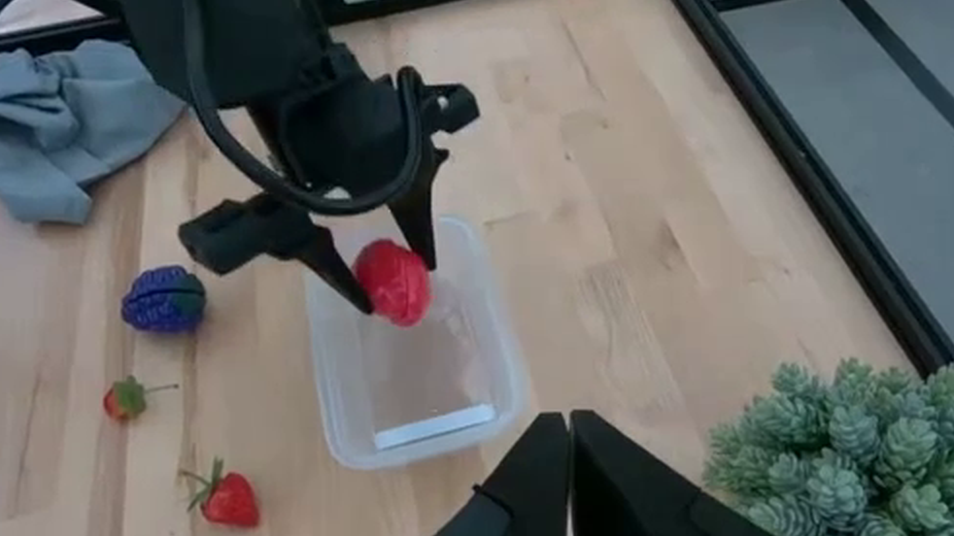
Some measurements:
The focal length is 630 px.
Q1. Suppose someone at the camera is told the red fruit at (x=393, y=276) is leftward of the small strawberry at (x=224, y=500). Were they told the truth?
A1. No

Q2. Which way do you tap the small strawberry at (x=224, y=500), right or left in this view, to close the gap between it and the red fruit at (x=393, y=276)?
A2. Right

